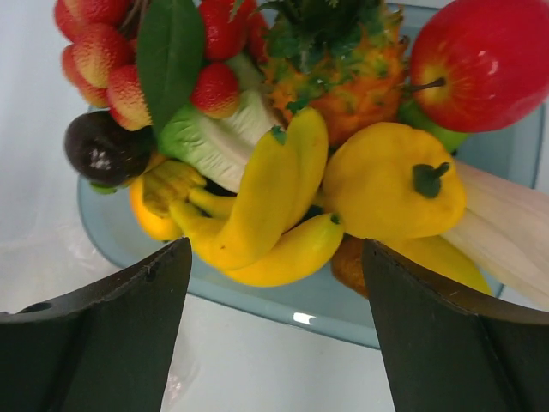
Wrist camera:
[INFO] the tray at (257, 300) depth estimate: 0.27 metres
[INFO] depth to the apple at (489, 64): 0.17 metres
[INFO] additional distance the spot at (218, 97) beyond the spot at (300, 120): 0.05 metres
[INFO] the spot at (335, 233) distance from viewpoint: 0.21 metres
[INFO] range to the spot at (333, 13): 0.18 metres
